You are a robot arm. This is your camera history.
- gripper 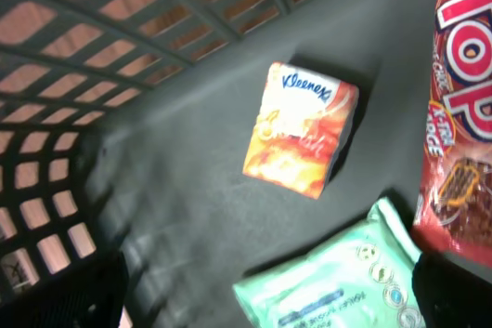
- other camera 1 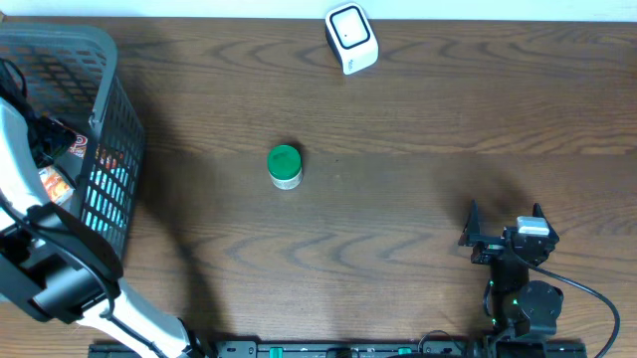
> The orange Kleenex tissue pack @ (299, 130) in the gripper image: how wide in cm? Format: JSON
{"result_cm": 5.4}
